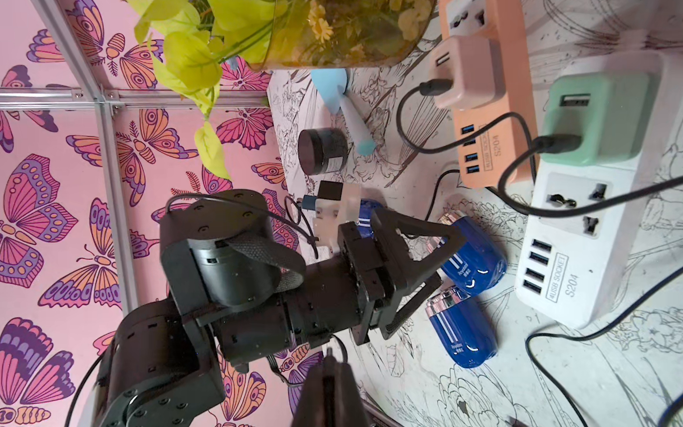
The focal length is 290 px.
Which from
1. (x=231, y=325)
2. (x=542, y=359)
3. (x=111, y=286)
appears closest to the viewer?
(x=231, y=325)

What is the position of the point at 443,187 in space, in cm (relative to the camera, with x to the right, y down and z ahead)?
(10.9, -2.6, 32.2)

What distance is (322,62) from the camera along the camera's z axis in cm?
30.5

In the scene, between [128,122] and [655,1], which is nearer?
[655,1]

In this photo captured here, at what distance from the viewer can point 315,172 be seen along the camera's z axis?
0.475m

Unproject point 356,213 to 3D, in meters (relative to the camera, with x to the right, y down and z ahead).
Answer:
(0.015, -0.001, 0.306)

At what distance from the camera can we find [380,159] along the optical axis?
1.338 ft

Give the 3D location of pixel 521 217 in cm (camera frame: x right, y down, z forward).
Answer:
(15.1, 0.3, 25.7)

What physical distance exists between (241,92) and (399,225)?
0.744 m

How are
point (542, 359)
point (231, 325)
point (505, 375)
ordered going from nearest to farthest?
point (231, 325)
point (542, 359)
point (505, 375)

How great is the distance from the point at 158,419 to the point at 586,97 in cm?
29.5

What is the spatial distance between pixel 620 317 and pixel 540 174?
3.56 inches

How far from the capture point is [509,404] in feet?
0.968

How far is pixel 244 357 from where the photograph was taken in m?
0.216

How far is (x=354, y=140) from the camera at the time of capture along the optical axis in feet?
1.305

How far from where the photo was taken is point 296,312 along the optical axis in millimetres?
224

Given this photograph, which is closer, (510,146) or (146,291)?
(510,146)

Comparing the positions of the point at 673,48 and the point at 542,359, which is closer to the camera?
the point at 673,48

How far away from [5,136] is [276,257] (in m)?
0.818

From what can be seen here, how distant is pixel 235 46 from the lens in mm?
250

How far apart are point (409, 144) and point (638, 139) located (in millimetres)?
197

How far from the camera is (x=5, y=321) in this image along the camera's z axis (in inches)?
21.91

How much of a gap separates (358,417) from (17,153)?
907 millimetres
